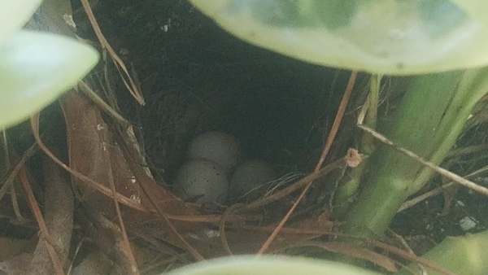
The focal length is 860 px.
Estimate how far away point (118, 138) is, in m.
0.20
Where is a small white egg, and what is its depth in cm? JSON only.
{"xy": [202, 181], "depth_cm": 24.0}
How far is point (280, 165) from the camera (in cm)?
25.1
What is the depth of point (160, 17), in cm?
23.1
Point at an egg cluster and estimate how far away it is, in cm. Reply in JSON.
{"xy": [219, 170], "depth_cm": 24.9}
